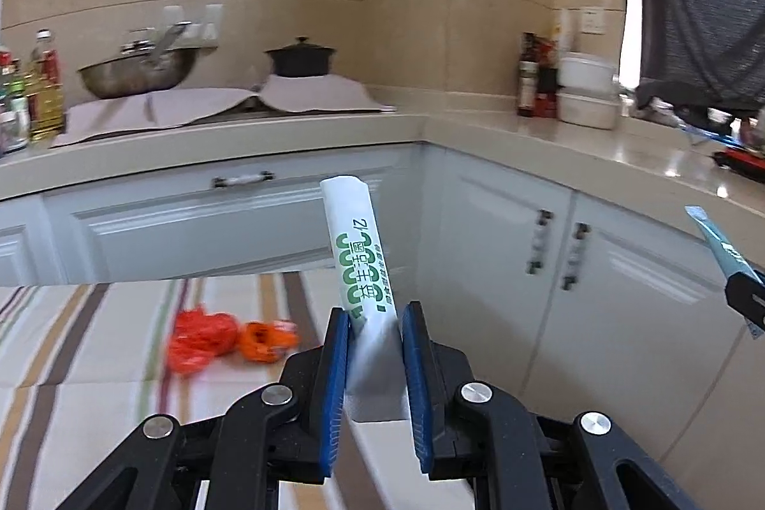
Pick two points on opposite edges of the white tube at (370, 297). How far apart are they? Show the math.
True size: about 1.6 cm
Edges: (341, 301), (392, 295)
Apparent size = sqrt((392 - 341)^2 + (301 - 295)^2) = 51 px
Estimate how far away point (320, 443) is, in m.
0.067
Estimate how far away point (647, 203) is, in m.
0.433
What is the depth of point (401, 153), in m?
0.857
